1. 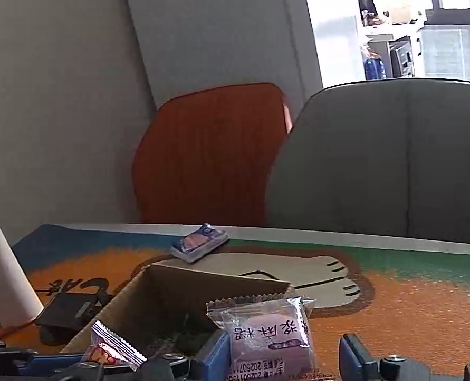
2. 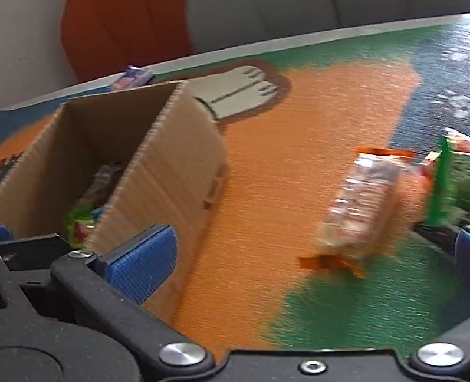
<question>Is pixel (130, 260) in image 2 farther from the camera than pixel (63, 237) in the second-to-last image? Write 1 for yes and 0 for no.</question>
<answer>0</answer>
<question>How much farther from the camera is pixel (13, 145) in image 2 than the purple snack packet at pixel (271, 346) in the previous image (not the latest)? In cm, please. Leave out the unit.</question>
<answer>55.2</answer>
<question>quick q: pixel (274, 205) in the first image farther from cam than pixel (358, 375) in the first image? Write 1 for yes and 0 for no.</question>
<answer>1</answer>
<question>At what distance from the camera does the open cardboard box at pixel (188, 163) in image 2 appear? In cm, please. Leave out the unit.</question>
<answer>33.8</answer>
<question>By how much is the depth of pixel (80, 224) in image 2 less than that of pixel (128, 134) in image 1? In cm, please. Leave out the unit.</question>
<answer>79.2</answer>
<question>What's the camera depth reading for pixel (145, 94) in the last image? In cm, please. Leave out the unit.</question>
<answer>36.9</answer>
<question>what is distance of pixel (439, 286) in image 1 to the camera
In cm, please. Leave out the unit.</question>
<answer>37.8</answer>
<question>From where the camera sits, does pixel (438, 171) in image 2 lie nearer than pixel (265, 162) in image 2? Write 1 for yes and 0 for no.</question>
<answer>1</answer>
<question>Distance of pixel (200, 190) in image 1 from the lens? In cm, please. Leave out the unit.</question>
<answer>102.3</answer>
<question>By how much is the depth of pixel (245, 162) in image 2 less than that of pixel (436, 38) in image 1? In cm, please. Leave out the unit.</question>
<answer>216.7</answer>
